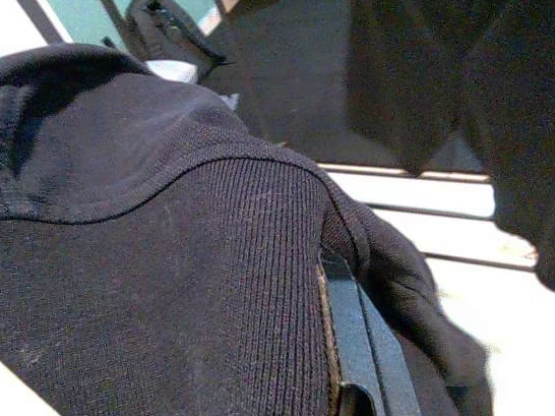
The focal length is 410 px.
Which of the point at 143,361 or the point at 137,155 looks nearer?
the point at 143,361

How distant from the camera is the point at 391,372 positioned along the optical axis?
2.71 inches

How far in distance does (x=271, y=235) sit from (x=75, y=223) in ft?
0.240

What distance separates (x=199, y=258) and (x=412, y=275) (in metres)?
0.068

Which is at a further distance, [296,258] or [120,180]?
[120,180]

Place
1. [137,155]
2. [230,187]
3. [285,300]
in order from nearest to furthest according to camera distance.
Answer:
[285,300] → [230,187] → [137,155]

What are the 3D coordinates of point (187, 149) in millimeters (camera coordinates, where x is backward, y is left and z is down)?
(-123, 27, -18)

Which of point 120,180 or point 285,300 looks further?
point 120,180

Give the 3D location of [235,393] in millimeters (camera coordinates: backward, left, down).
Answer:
(-66, 7, 30)

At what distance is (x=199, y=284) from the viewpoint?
3.71 inches

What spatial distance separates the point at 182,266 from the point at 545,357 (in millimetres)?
939

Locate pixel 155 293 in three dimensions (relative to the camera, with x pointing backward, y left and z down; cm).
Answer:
(-10.9, 3.3, 2.3)

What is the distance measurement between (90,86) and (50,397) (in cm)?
12.1

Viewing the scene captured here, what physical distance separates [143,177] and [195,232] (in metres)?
0.036

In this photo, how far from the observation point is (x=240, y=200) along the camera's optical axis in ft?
0.321

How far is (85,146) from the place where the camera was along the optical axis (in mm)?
150

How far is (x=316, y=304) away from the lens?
3.00 inches

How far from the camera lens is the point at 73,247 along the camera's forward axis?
0.403 feet

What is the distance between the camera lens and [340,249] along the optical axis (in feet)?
0.366

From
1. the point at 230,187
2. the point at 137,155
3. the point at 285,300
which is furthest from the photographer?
the point at 137,155

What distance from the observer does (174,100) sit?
168mm

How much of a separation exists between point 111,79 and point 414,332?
15.6cm

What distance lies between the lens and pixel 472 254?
37.15 inches
